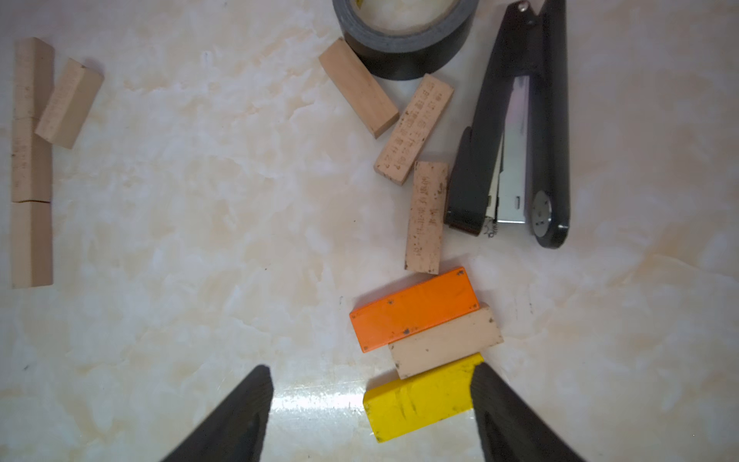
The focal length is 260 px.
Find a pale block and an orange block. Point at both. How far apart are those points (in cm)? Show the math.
Pale block: pixel (445, 343), depth ≈ 18.1 cm
Orange block: pixel (413, 309), depth ≈ 18.7 cm
Gap across the image ≈ 3.0 cm
Depth gap = 18.7 - 18.1 = 0.6 cm
Straight-line distance = √(gap across the image² + depth gap²) = √(3.0² + 0.6²) = 3.1 cm
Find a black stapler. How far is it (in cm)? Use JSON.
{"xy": [519, 131], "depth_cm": 17.1}
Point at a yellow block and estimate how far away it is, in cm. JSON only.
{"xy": [419, 404], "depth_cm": 18.1}
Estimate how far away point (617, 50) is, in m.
0.185
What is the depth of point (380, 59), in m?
0.192
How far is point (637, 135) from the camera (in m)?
0.180
